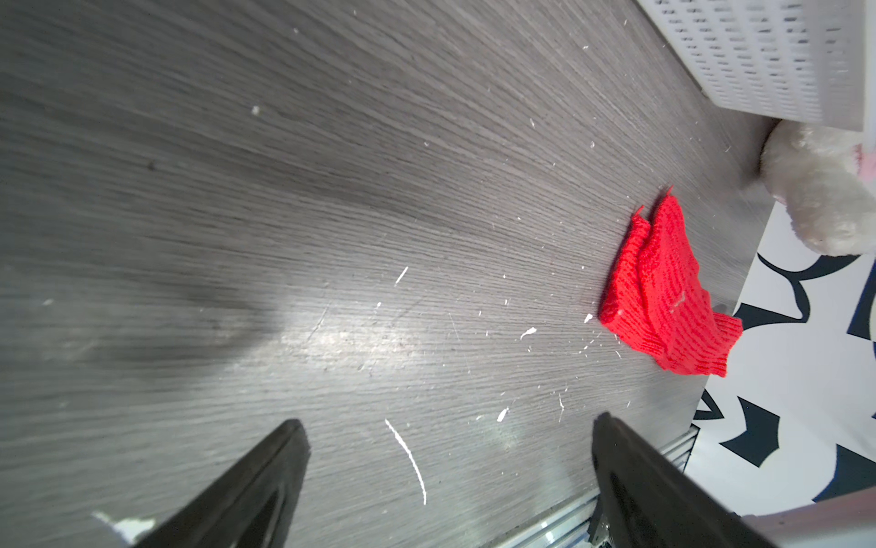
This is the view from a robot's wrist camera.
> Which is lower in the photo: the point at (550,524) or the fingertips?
The point at (550,524) is lower in the photo.
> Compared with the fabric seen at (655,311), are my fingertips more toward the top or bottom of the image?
The fingertips are nearer the bottom of the image than the fabric seen at (655,311).
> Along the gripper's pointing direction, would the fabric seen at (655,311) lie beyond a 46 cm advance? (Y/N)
N
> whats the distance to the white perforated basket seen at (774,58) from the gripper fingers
Around 30.2 cm to the white perforated basket seen at (774,58).
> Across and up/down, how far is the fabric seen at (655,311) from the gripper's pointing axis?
In gripper coordinates, pointing the fingers straight at the fabric seen at (655,311) calls for a shift of 20.7 cm right and 8.4 cm down.
